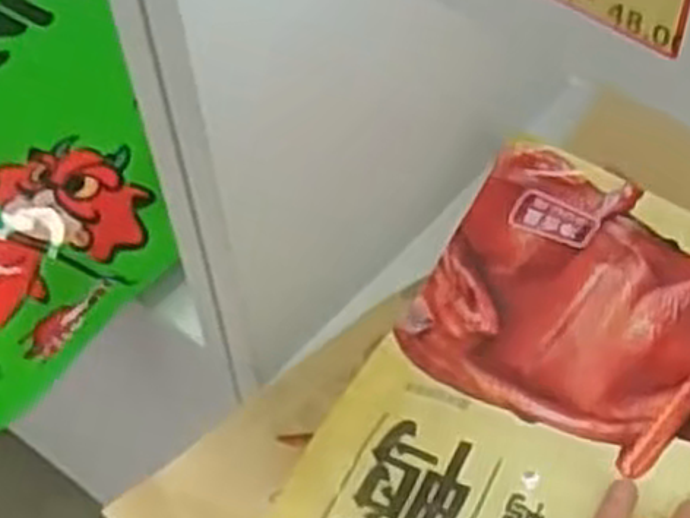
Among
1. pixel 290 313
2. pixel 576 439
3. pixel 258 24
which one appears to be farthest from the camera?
pixel 290 313

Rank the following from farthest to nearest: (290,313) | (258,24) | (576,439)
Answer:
(290,313)
(576,439)
(258,24)

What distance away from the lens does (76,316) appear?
65.4 centimetres

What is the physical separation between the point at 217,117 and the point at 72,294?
0.731 feet

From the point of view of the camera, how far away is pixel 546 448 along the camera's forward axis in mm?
527

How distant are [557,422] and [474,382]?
4.6 centimetres

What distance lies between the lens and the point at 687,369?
1.802 feet

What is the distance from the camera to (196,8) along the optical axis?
430 mm

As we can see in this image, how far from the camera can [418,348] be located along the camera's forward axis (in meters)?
0.580

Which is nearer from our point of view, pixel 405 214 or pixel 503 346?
pixel 503 346

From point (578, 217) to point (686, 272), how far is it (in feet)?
0.230

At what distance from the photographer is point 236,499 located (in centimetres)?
57.5

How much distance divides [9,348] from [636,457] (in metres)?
0.345

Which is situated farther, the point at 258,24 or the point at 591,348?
the point at 591,348

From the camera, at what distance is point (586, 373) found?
0.557 metres

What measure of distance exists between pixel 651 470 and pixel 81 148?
0.393m

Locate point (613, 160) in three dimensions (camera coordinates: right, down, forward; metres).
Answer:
(0.168, -0.062, 0.687)

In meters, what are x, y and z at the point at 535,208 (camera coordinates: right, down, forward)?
(0.109, -0.029, 0.633)

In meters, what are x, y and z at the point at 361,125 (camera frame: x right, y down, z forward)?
(0.010, -0.070, 0.595)

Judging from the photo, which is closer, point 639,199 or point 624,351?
point 624,351

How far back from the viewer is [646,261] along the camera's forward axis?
23.64 inches

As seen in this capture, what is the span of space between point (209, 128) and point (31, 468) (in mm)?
865

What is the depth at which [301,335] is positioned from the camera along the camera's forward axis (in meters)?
0.636
